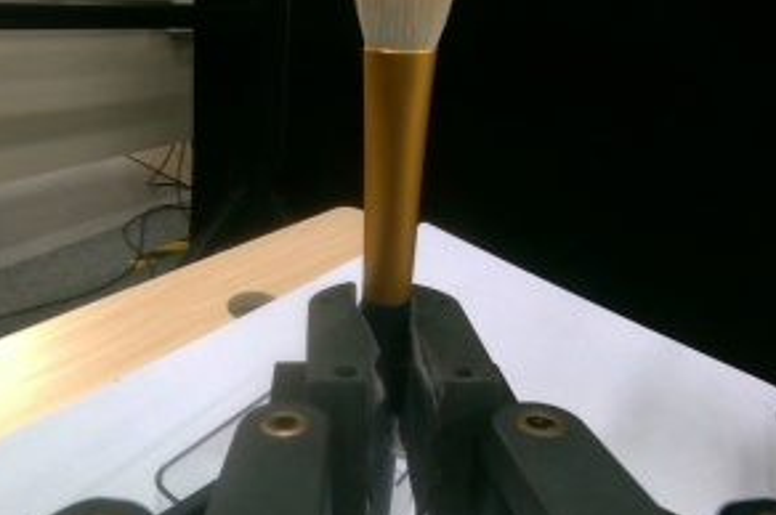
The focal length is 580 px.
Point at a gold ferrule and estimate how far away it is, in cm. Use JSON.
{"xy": [397, 67], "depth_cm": 7.7}
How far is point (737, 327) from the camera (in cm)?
101.4
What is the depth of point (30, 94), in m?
1.38
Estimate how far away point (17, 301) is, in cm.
150.9
